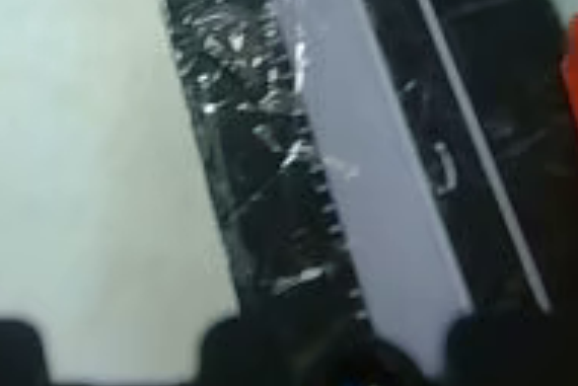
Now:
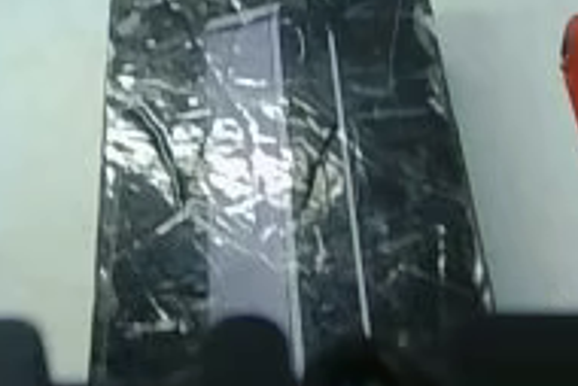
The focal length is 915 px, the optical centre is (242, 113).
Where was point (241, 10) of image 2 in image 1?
moved
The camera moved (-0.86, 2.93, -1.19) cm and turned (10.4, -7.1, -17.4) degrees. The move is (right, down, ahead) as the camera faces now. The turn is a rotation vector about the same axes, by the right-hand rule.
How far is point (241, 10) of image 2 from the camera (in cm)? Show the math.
Same point in image 1: it moved, so can't triangulate
Depth by eye: about 15.0 cm
